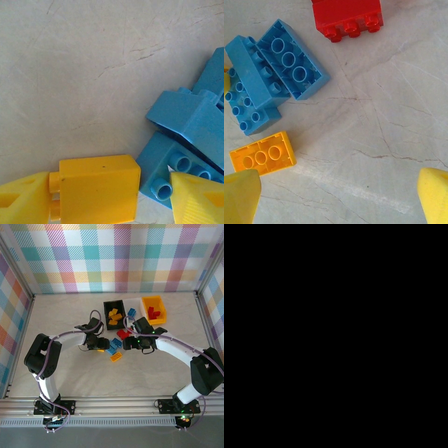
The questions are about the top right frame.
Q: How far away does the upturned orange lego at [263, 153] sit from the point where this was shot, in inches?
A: about 7.1 in
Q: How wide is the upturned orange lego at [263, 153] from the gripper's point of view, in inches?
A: about 1.2 in
